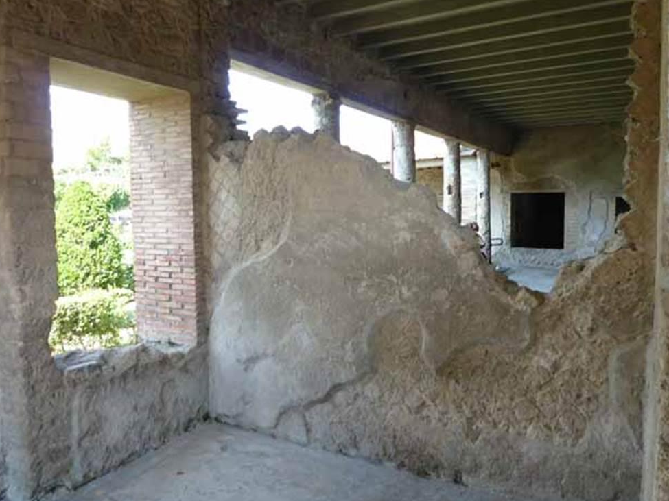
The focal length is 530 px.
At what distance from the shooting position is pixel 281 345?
3866 mm

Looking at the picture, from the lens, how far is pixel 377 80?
6.45 metres

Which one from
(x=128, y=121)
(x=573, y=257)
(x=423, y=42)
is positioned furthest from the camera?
(x=573, y=257)

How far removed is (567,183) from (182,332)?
35.1 feet

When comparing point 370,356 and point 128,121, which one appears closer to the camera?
point 370,356

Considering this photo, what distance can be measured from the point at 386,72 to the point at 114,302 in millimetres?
4907

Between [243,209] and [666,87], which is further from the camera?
[243,209]

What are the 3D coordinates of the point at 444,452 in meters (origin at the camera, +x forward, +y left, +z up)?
(3.34, -0.69, -1.27)

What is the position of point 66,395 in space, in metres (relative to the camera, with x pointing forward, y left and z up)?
(3.23, 1.63, -0.88)

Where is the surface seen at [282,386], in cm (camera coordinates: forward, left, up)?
(387, 38, -99)

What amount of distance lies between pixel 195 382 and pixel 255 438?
656 millimetres

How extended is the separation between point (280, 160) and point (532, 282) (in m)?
7.99

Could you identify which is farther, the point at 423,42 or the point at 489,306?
the point at 423,42

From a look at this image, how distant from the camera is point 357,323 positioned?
3.56m

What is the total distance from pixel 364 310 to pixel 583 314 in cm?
132

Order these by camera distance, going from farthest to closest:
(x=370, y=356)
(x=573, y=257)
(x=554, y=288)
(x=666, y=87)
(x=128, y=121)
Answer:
1. (x=573, y=257)
2. (x=128, y=121)
3. (x=370, y=356)
4. (x=554, y=288)
5. (x=666, y=87)

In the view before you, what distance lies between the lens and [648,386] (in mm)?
2567

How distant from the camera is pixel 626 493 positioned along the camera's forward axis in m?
2.83

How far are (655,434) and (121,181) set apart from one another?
16.9 metres

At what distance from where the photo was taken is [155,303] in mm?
4260

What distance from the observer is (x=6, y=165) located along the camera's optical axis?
288cm

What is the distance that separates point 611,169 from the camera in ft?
38.9

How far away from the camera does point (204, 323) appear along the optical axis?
4185 millimetres
